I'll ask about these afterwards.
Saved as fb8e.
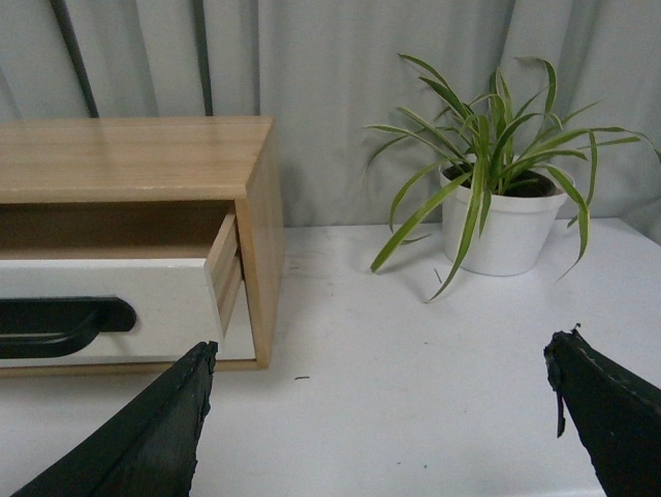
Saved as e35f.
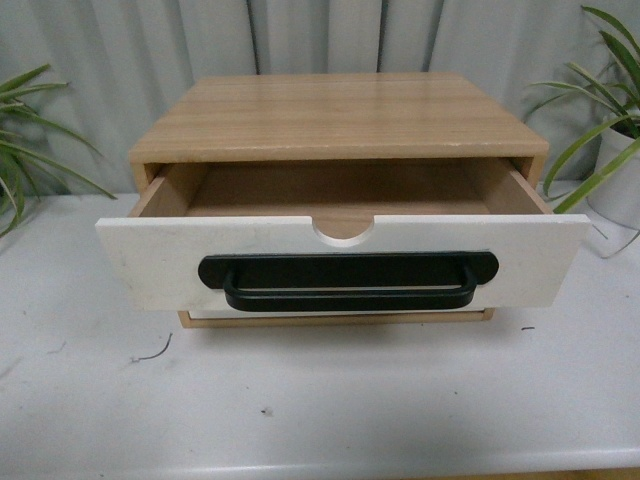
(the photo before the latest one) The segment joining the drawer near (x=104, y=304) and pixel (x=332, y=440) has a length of 8.8 inches.
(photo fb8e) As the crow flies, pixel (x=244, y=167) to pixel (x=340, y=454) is 10.4 inches.
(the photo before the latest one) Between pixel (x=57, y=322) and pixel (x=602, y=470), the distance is 11.0 inches.
